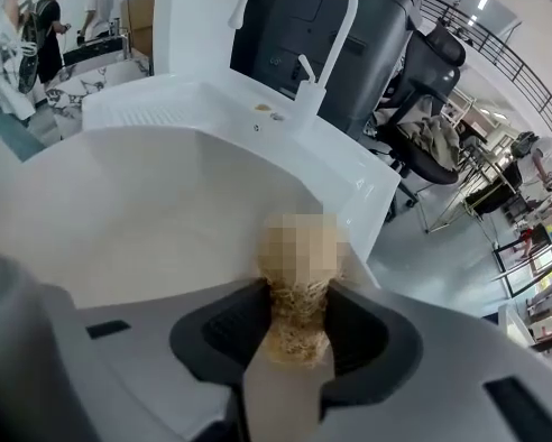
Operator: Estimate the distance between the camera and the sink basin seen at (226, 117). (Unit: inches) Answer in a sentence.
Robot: I'd estimate 16.0 inches.
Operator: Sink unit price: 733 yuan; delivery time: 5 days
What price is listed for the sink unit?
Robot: The sink unit is listed at 733 yuan.
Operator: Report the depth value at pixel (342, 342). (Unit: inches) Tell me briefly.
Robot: Depth: 3.1 inches.
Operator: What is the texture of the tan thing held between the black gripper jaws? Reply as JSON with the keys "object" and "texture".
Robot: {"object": "tan thing in the gripper", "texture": "rough and fibrous"}
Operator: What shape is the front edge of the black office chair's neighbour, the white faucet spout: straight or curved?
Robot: The white faucet spout is curved.
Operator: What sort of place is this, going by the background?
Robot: A large indoor workspace or lab
